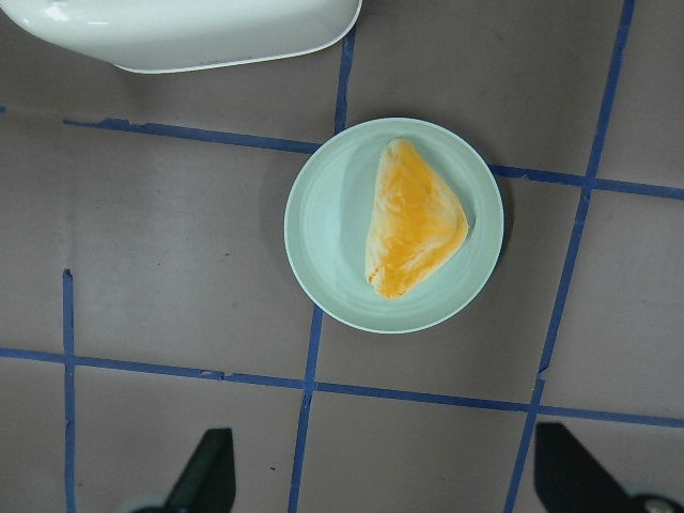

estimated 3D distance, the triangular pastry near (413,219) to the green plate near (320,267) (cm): 10.4
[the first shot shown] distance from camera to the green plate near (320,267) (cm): 47.1
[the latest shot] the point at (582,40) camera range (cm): 43.4
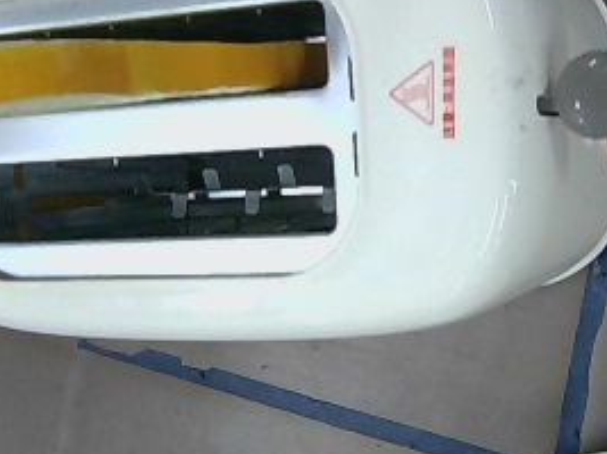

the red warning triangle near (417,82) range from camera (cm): 28.9
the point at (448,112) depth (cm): 28.5
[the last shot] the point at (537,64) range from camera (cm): 28.9
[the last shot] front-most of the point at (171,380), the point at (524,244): point at (524,244)
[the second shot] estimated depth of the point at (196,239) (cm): 33.1
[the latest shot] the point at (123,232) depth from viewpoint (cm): 34.9
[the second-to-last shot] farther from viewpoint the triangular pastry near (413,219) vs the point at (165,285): point at (165,285)
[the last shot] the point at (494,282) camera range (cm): 29.3
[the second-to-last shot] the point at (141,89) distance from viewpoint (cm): 44.2
